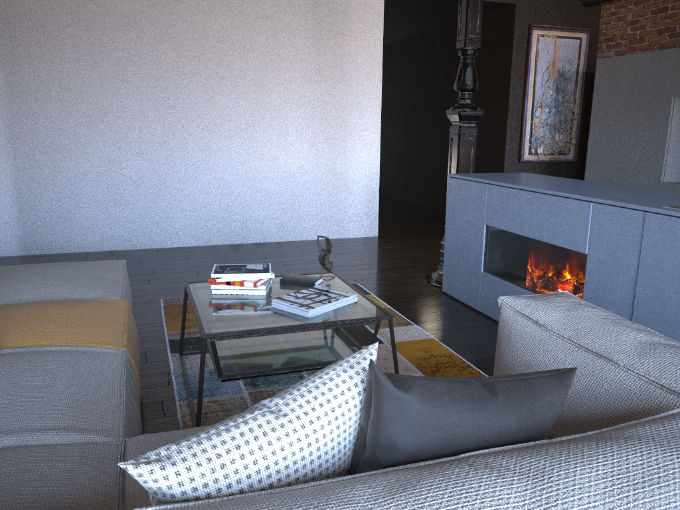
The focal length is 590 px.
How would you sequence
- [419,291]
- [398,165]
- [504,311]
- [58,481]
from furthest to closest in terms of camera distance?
[398,165]
[419,291]
[504,311]
[58,481]

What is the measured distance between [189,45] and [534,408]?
5018 millimetres

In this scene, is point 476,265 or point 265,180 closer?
point 476,265

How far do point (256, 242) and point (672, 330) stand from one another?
13.5 feet

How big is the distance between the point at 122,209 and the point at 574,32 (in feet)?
16.7

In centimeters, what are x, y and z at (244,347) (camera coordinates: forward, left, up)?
(260, 42, -39)

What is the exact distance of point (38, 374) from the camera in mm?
1771

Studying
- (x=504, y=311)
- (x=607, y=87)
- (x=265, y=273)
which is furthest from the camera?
(x=607, y=87)

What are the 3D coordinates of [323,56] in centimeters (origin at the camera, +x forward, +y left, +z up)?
(567, 16, 195)

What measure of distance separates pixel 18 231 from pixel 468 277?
12.7ft

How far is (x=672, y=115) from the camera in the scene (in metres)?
4.99

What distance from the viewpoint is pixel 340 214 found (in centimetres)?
608

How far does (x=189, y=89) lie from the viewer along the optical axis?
5341mm

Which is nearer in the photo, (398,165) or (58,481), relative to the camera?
(58,481)

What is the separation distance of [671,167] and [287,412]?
520 cm

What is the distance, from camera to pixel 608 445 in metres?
0.96

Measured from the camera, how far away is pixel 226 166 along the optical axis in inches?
220

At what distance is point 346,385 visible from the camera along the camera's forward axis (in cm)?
103

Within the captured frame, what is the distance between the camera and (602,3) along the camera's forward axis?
653 cm

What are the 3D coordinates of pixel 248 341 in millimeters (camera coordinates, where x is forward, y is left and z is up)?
(2667, 416, -375)

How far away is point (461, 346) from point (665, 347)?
5.92 ft

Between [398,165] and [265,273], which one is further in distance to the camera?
[398,165]

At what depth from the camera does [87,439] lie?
1.50m
